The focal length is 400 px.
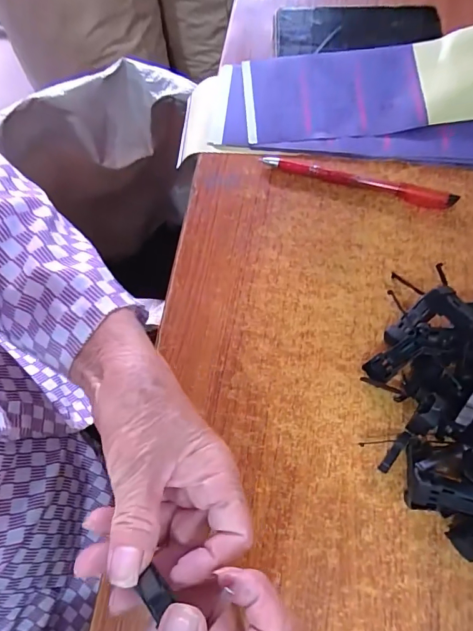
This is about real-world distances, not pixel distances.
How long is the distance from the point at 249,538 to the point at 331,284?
0.712 ft

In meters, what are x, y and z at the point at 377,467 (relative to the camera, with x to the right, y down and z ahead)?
(0.105, 0.115, 0.276)

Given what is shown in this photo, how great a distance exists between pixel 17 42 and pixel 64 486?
98.0 centimetres

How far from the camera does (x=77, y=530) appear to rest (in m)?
0.34

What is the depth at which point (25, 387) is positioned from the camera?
12.08 inches

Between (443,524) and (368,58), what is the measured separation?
0.43m

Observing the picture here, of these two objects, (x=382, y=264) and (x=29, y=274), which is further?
(x=382, y=264)

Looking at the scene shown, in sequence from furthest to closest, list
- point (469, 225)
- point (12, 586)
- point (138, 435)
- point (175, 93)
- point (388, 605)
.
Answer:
point (175, 93) > point (469, 225) > point (12, 586) > point (388, 605) > point (138, 435)

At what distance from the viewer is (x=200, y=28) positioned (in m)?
1.03

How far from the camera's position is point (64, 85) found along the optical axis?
1.628 feet

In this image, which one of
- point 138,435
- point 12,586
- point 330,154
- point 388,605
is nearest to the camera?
point 138,435

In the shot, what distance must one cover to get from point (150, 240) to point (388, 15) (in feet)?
1.80

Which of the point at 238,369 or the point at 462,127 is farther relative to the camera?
the point at 462,127

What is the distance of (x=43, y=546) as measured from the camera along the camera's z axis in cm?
29.3

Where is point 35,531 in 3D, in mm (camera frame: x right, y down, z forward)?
(-145, 161, 285)

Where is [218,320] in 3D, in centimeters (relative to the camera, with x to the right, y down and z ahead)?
(-1.2, 0.9, 33.5)

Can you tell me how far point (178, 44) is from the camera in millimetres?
1091

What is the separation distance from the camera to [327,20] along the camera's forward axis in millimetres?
449

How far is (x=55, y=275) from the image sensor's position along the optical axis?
0.25 m

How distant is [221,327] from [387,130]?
0.24 meters

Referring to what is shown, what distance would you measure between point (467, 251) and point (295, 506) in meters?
0.26

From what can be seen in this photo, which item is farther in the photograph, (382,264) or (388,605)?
(382,264)

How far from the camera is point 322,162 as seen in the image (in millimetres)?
387
